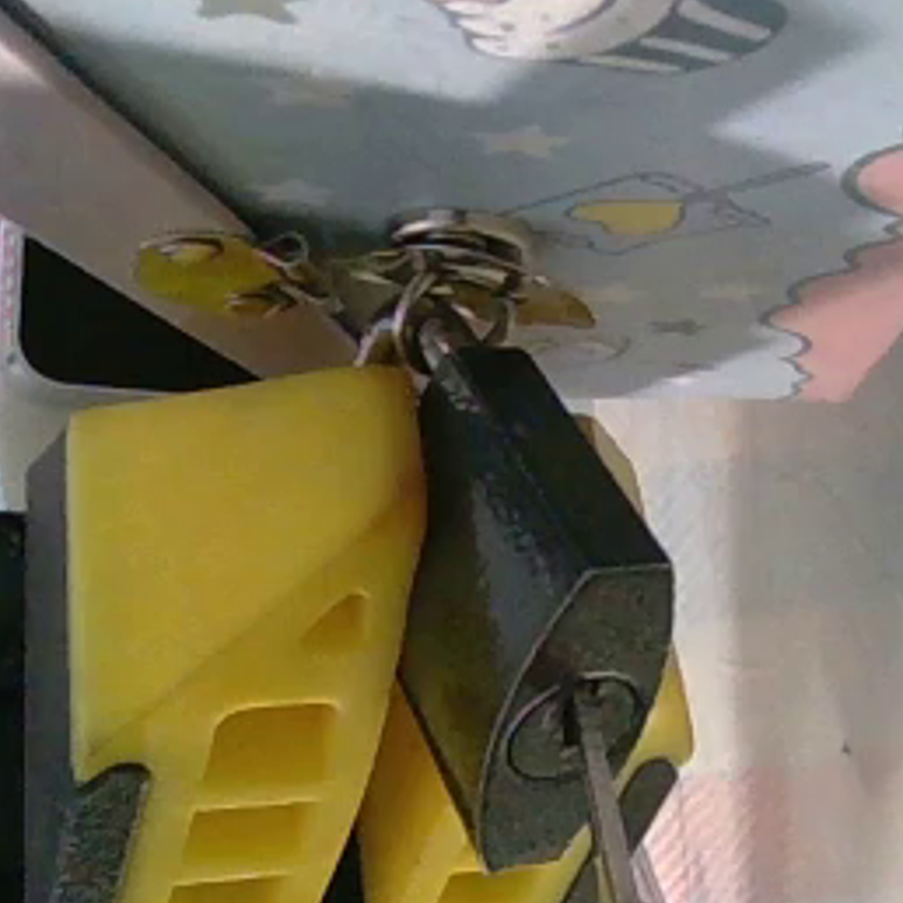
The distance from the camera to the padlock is 9.8 centimetres.
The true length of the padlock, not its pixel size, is 3.8 centimetres.
